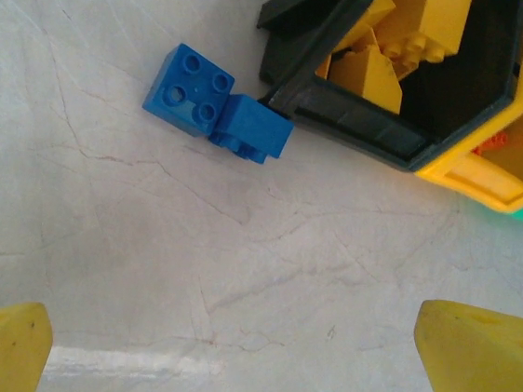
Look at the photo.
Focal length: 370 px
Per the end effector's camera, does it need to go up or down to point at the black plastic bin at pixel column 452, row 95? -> Up
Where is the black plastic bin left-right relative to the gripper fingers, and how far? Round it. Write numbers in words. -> Right: five inches
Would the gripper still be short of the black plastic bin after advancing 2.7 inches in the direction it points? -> Yep
